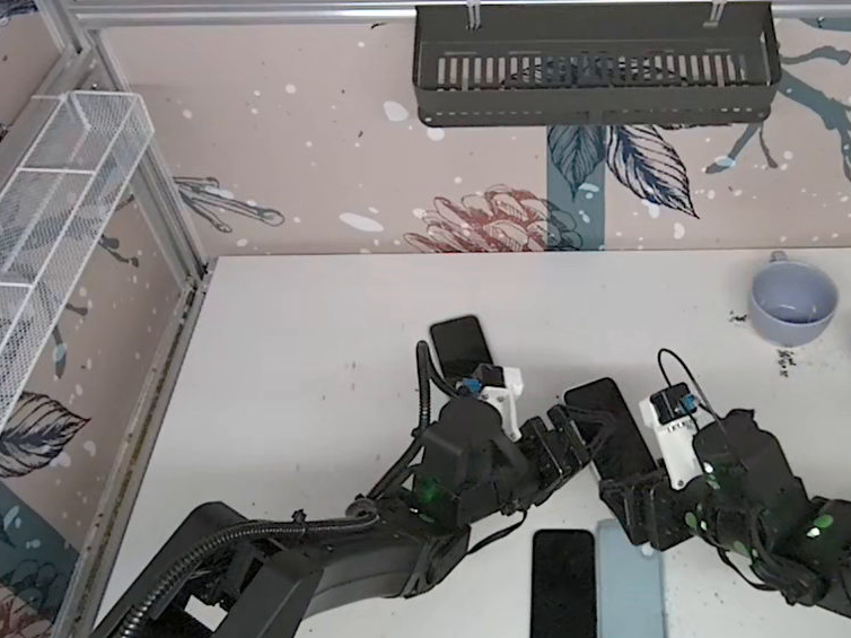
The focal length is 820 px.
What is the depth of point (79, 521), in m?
0.999
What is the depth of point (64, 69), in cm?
96.4
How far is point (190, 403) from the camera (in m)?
1.093
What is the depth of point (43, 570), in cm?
92.1
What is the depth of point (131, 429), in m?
1.114
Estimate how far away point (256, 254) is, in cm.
128.0
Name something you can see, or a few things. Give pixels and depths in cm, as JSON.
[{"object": "black phone in case", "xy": [564, 605], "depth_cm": 88.6}, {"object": "black hanging wire basket", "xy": [506, 66], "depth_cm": 110.4}, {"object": "lavender cup", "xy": [791, 304], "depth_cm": 115.3}]
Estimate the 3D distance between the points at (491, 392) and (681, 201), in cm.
52.6
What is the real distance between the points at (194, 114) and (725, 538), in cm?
87.5
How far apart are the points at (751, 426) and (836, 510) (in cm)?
9.3
